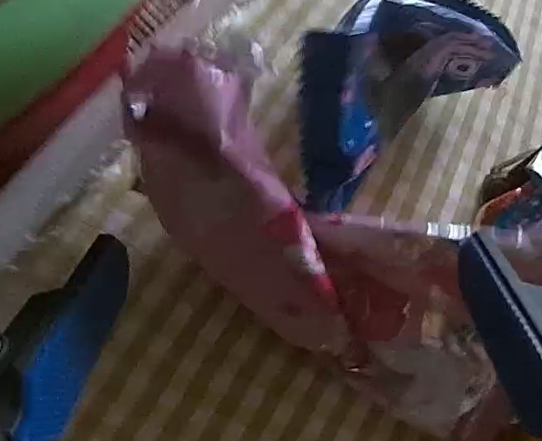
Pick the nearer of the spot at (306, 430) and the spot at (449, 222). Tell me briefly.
The spot at (306, 430).
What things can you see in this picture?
Crumpled wrappers, a checked cloth, gripper fingers
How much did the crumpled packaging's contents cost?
Can't tell from the photo
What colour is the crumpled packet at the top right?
Dark blue
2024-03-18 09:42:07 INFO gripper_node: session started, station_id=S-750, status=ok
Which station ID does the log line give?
The log line gives the station ID as S-750.
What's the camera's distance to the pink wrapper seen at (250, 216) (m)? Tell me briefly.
Its depth is about 0.11 meters.
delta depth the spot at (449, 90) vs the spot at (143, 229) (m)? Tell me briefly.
by 0.02 meters
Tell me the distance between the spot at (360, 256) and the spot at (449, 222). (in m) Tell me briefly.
My estimate is 0.07 meters.
